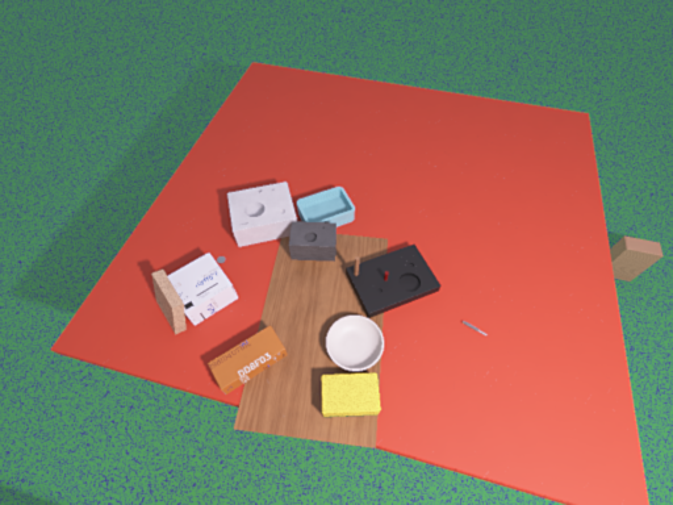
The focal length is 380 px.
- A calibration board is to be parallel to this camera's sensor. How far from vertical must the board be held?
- About 56 degrees.
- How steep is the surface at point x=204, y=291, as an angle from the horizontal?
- About 1 degree.
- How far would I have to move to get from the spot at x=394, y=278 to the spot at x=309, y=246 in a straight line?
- About 0.20 m.
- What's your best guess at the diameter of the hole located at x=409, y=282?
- About 0.05 m.
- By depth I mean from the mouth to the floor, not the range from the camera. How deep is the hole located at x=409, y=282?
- About 0.01 m.
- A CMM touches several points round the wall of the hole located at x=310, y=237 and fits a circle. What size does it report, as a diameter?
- About 0.03 m.
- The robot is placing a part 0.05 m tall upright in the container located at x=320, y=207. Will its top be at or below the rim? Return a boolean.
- False
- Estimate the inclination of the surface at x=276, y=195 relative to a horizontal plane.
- About 0 degrees.
